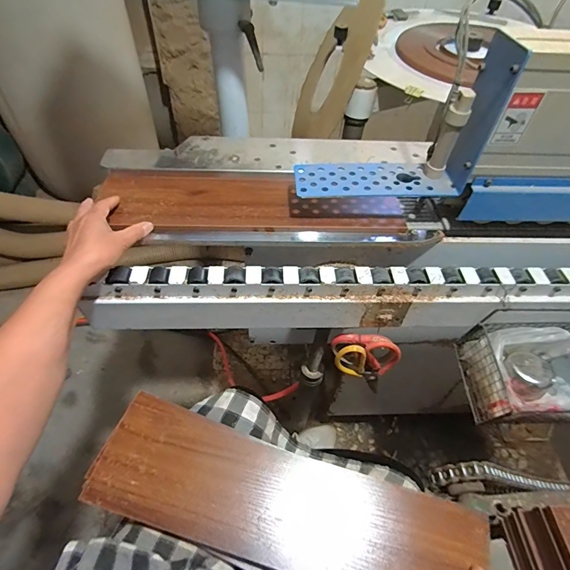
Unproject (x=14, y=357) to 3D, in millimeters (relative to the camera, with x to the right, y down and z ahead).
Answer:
(-261, 70, 345)

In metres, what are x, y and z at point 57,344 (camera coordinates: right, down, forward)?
(-0.235, 0.061, 0.370)

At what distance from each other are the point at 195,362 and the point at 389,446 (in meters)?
0.80

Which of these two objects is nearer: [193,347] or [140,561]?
[140,561]

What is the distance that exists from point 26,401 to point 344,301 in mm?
374

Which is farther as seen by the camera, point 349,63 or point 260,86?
point 260,86

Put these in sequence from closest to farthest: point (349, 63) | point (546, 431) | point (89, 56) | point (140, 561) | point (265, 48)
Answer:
point (140, 561)
point (349, 63)
point (546, 431)
point (89, 56)
point (265, 48)

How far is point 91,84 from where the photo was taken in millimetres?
1510

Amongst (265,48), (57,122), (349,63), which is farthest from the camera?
(265,48)

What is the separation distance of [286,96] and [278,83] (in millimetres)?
85

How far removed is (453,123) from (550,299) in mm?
288

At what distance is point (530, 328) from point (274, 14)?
6.357 ft

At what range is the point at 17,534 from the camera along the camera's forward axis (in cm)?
102.6

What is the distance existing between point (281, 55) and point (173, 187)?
1.78 metres

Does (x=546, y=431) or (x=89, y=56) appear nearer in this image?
(x=546, y=431)

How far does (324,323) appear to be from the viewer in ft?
1.75

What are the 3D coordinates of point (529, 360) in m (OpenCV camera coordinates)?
(0.358, 0.110, 0.523)

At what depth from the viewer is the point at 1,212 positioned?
1615mm

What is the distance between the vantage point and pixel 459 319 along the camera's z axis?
0.54m

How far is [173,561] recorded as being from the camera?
0.41 meters

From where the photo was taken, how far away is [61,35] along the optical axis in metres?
1.32

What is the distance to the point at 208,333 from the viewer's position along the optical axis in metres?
1.48

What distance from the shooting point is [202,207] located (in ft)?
1.77
